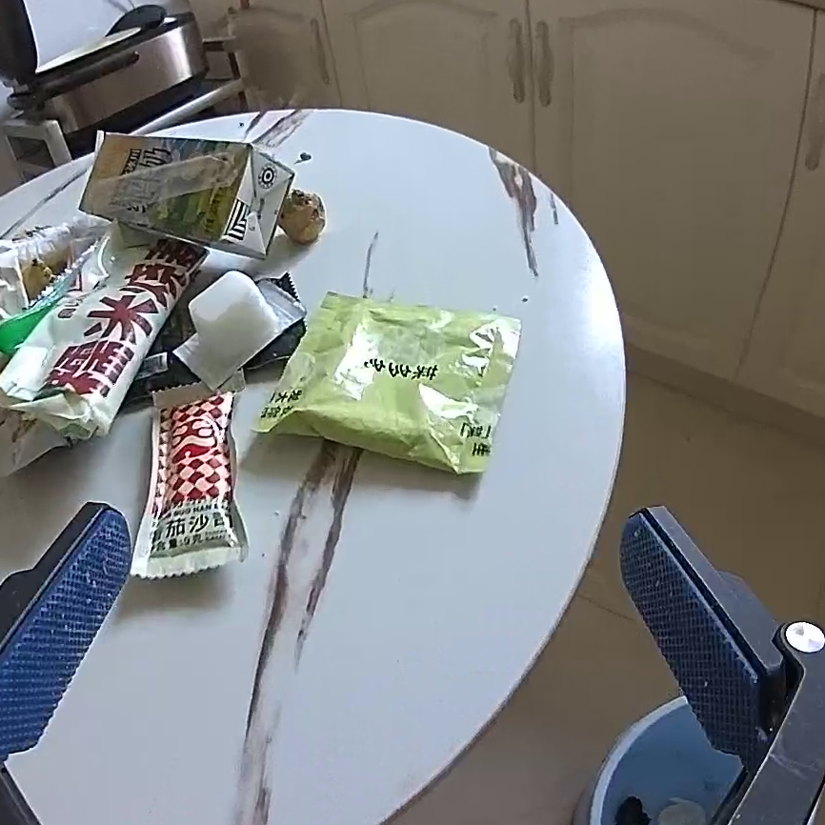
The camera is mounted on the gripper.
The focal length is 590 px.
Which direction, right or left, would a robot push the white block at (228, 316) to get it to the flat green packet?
right
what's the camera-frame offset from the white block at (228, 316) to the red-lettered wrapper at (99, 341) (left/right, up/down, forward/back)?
left by 5.0 cm, down by 0.9 cm and back by 1.1 cm
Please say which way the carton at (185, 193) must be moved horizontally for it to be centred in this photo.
right
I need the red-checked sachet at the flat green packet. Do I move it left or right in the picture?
right
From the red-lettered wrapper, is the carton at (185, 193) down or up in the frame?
up
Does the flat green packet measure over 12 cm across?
no
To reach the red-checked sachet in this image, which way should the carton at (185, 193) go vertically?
down
